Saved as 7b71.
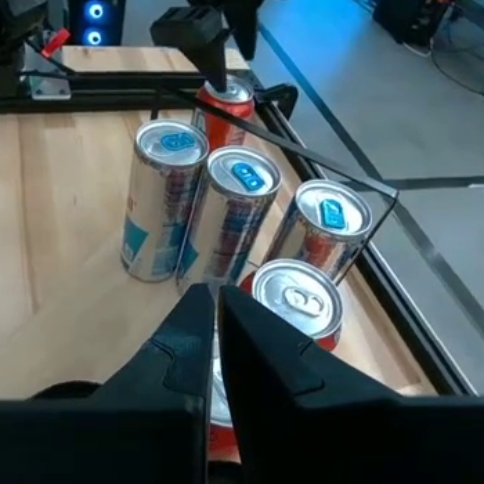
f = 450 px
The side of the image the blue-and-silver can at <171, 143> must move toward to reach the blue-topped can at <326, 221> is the right.
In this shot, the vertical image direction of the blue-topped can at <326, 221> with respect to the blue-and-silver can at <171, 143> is down.
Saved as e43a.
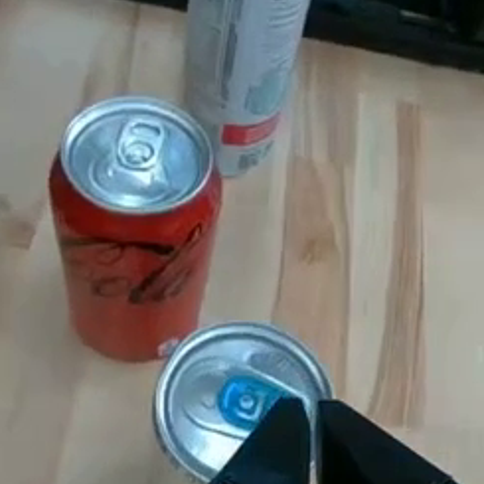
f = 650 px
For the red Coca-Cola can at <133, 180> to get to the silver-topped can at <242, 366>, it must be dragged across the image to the right.
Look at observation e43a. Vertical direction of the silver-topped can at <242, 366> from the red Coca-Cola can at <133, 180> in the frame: down
